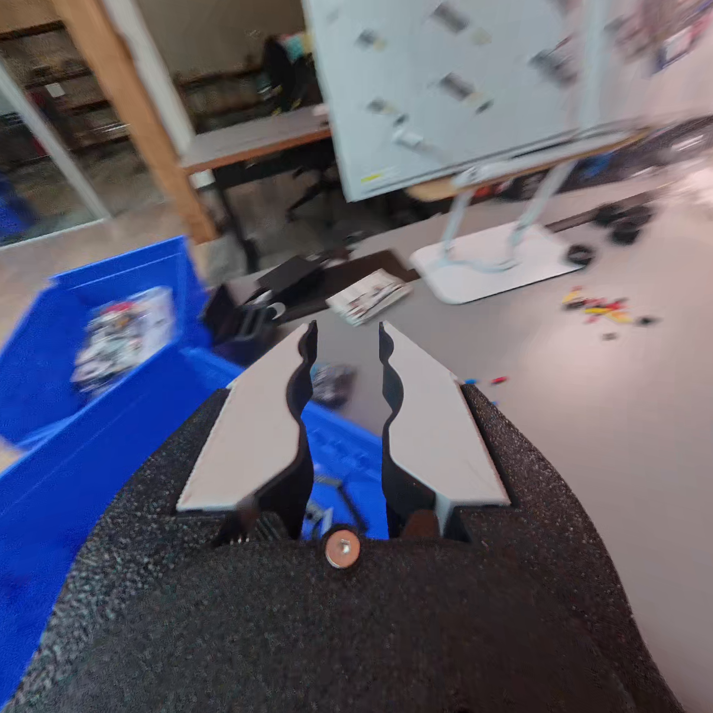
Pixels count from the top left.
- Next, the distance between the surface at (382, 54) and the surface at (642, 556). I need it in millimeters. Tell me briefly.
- Somewhere around 485 mm.
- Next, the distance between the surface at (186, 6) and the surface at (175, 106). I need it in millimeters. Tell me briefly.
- Somewhere around 694 mm.
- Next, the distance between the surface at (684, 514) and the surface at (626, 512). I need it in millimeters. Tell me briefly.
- Somewhere around 40 mm.
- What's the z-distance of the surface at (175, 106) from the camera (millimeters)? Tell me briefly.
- Roughly 2714 mm from the viewpoint.
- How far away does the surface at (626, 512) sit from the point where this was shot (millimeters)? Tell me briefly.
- Depth: 245 mm.
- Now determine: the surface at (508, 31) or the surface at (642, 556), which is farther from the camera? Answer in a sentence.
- The more distant is the surface at (508, 31).
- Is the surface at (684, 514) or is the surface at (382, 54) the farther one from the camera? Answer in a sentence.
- The surface at (382, 54) lies farther out.
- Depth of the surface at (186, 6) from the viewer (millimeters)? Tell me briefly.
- About 2443 mm.
